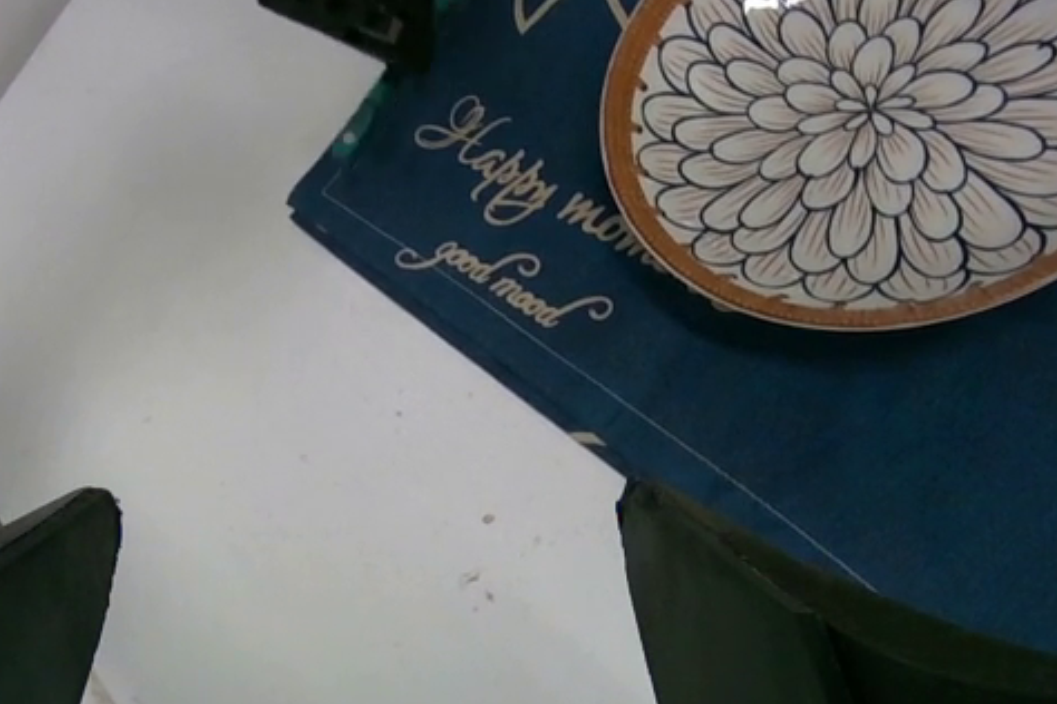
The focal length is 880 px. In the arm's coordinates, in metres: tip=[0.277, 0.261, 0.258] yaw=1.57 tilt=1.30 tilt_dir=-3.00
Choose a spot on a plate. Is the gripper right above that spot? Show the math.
Plate: pixel (857, 83)
Where the gripper would land: (664, 639)
Error right in the picture ≈ 0.109 m
Error up in the picture ≈ 0.209 m
Picture right, in the arm's axes = (cos(yaw), sin(yaw)) = (cos(1.57), sin(1.57)) = (0.001, 1.000)
Picture up, in the arm's axes = (-sin(yaw), cos(yaw)) = (-1.000, 0.001)
Move = error right · picture right + error up · picture up = 0.109 · (0.001, 1.000) + 0.209 · (-1.000, 0.001) = (-0.209, 0.109) m
Goal = tip + move = (0.277, 0.261) + (-0.209, 0.109) = (0.068, 0.370) m
Length of the move = √((-0.209)² + 0.109²) = 0.236 m
Lined up (within 0.02 m)? 0.236 ≥ 0.02, so no
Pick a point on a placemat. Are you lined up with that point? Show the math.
Placemat: pixel (926, 462)
Where the gripper would land: (664, 639)
Error right in the picture ≈ 0.101 m
Error up in the picture ≈ 0.054 m
Picture right, in the arm's axes = (cos(yaw), sin(yaw)) = (cos(1.57), sin(1.57)) = (0.001, 1.000)
Picture up, in the arm's axes = (-sin(yaw), cos(yaw)) = (-1.000, 0.001)
Move = error right · picture right + error up · picture up = 0.101 · (0.001, 1.000) + 0.054 · (-1.000, 0.001) = (-0.054, 0.101) m
Goal = tip + move = (0.277, 0.261) + (-0.054, 0.101) = (0.223, 0.362) m
Length of the move = √((-0.054)² + 0.101²) = 0.115 m
Lined up (within 0.02 m)? 0.115 ≥ 0.02, so no
